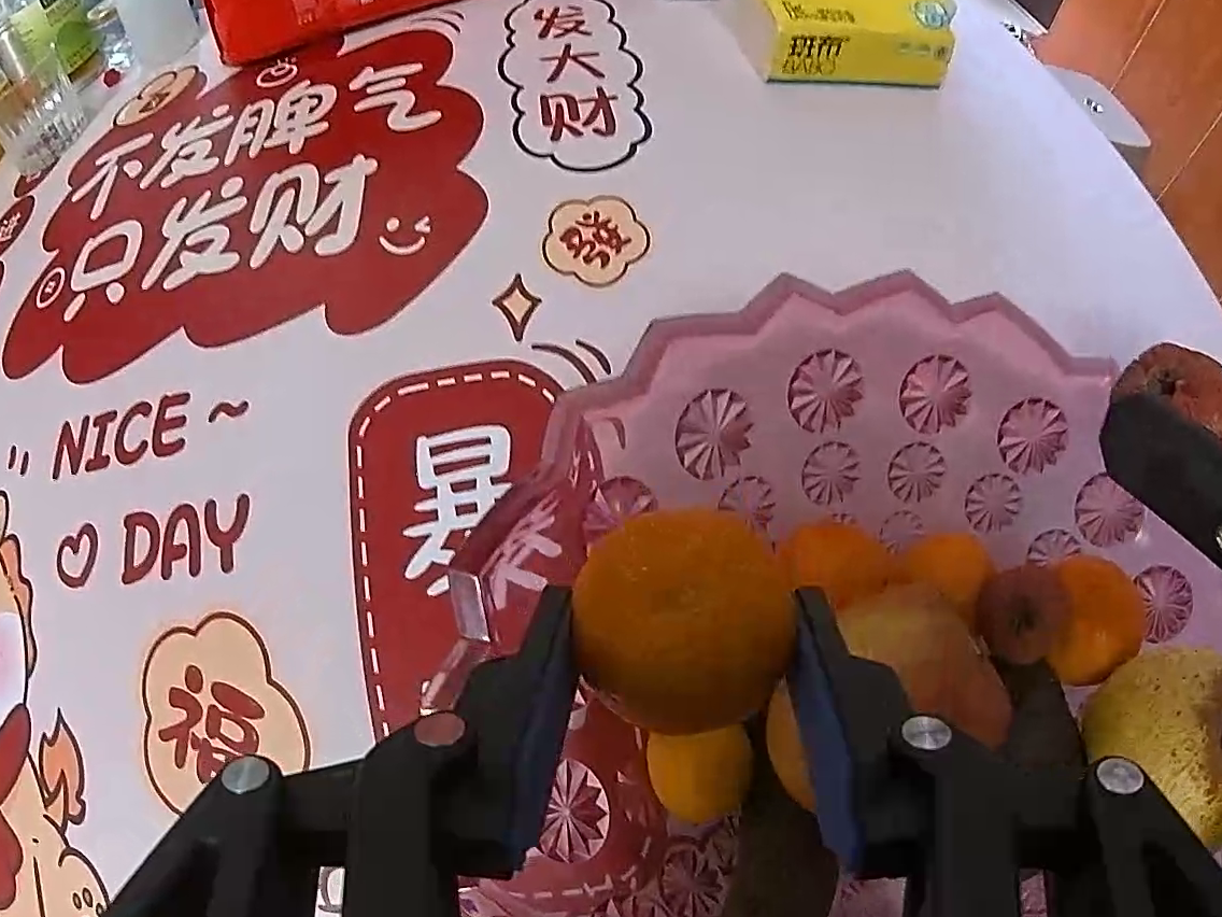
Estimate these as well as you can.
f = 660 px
Prompt: With a depth crop keeping only points farther than some threshold, which of the orange at 685,611 or the wrinkled red fruit at 1020,611 could be kept while the other is removed? Return JSON.
Response: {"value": "the wrinkled red fruit"}

Prompt: If this photo were turned upside down, would the orange at 685,611 show up to the right or left of the wrinkled red fruit at 1020,611? Return JSON.
Response: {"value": "right"}

Prompt: After rotating the frame by 180°, which direction from the orange at 685,611, right or left, would you look to find the wrinkled red fruit at 1020,611? Return JSON.
Response: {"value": "left"}

Prompt: Which way should the camera pan to bring the pink tray at 889,407 to the centre of the view, right or left? Return JSON.
Response: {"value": "right"}

Prompt: If a torch held at the camera lights two identical objects, which ends up lit more strongly, the orange at 685,611 or the yellow fruit at 704,772? Return JSON.
Response: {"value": "the orange"}

